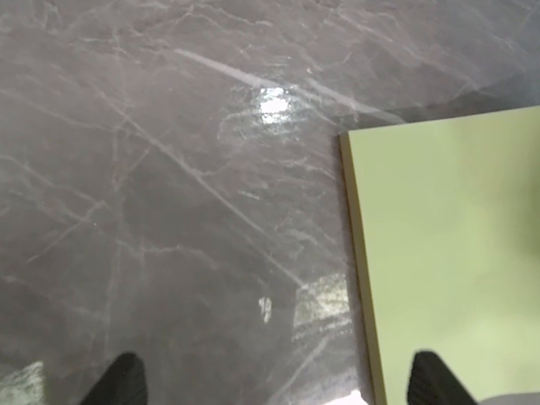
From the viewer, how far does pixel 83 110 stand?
0.13 metres

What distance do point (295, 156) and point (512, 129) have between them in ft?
0.22

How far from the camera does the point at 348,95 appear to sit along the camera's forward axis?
149 mm

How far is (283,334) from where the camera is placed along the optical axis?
14.6 cm

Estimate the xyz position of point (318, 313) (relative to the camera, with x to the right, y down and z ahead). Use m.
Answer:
(0.014, 0.029, 0.148)

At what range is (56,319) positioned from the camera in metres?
0.13

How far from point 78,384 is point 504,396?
0.415 ft

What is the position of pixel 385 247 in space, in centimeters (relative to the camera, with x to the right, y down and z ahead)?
(3.3, 1.1, 14.3)

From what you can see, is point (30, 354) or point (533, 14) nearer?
point (30, 354)

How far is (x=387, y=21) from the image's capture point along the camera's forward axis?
0.497 feet

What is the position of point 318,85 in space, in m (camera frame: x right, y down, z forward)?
(0.015, -0.035, 0.147)

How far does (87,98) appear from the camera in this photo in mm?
132

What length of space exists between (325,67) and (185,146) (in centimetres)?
4.9

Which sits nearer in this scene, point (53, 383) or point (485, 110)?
point (53, 383)

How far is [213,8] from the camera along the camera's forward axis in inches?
5.44

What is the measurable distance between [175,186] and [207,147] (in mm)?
14

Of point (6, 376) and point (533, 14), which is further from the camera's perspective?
point (533, 14)

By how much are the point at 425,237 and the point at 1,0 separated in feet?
0.44

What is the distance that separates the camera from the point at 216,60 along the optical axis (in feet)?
0.46

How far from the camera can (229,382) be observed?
14.3 cm

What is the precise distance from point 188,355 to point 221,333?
10 mm
